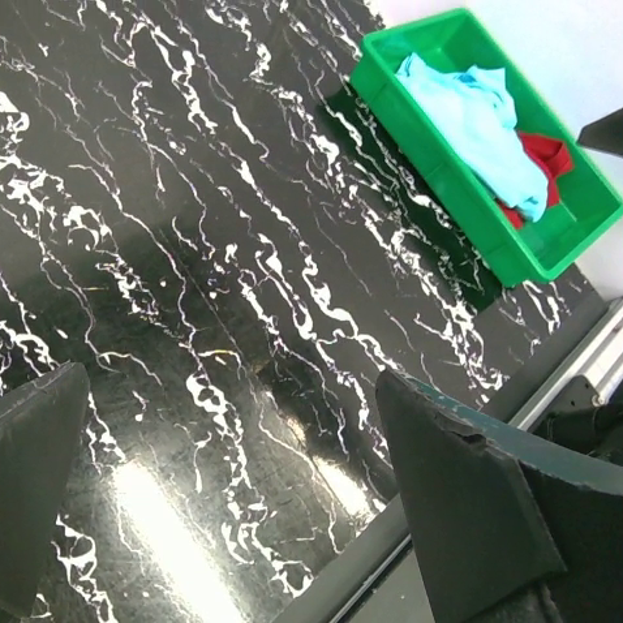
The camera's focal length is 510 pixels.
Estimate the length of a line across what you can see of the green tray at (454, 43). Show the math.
True size ~ 37.4 cm
Edge pixels: (395, 28), (575, 258)
Apparent size = sqrt((575 - 395)**2 + (258 - 28)**2) = 292 px
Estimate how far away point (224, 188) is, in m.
0.540
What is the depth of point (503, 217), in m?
0.588
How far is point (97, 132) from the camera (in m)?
0.509
